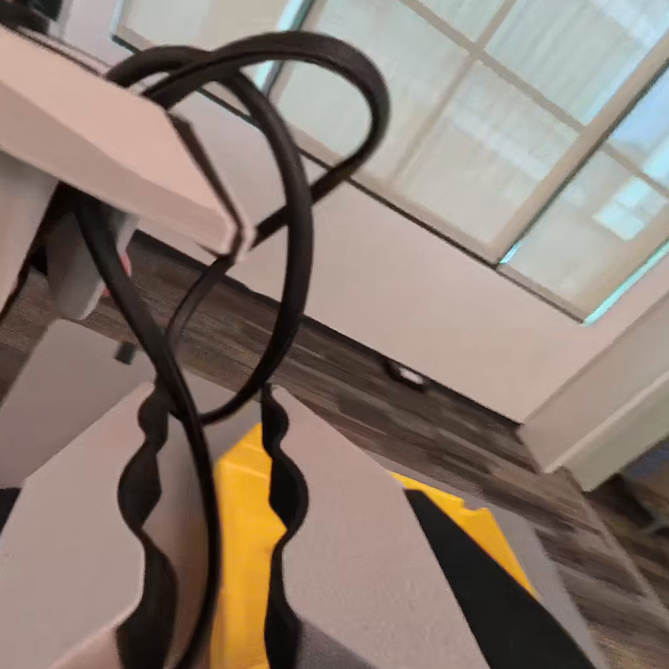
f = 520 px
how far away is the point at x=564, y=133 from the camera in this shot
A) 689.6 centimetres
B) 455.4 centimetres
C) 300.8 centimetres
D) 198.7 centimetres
C) 300.8 centimetres
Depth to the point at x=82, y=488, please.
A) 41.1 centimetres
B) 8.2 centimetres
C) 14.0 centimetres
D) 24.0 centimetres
B) 8.2 centimetres
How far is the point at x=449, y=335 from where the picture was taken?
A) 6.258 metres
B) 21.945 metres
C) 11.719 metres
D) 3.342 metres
D) 3.342 metres
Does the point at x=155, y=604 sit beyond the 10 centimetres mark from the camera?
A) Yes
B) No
B) No
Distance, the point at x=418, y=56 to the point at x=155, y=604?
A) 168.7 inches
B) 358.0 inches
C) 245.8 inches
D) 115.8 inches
D) 115.8 inches
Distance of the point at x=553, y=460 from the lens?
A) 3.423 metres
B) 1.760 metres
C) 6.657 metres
A) 3.423 metres
